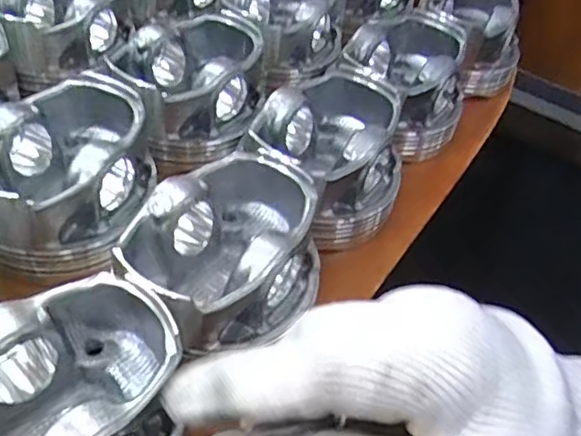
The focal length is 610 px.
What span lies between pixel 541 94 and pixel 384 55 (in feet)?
0.993

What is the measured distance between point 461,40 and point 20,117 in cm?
23.4

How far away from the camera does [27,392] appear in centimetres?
19.0

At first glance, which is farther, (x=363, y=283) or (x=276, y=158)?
(x=363, y=283)

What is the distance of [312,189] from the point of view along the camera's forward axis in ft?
0.790

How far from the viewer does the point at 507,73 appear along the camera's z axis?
0.389 meters

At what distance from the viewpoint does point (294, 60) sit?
35.3 cm

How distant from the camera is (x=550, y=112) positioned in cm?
56.8

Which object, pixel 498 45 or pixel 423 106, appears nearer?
pixel 423 106

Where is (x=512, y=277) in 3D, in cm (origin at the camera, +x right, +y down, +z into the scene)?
(25.4, 6.8, 68.7)

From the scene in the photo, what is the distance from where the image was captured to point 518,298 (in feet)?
2.267

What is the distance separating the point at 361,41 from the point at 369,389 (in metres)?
0.217

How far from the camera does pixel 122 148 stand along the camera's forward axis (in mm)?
247

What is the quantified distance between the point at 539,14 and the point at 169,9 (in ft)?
3.305

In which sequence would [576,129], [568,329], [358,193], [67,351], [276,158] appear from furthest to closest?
1. [568,329]
2. [576,129]
3. [358,193]
4. [276,158]
5. [67,351]

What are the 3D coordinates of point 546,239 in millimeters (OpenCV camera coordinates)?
(274, 23, 643)

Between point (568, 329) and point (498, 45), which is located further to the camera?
point (568, 329)

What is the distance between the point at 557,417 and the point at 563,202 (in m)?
0.483

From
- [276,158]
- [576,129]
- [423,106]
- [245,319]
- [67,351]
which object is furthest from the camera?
[576,129]

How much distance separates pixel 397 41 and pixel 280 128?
12.1 cm

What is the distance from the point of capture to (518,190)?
2.100 ft

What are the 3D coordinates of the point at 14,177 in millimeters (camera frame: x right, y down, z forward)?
(-116, -17, 256)

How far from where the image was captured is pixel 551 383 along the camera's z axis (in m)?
0.184
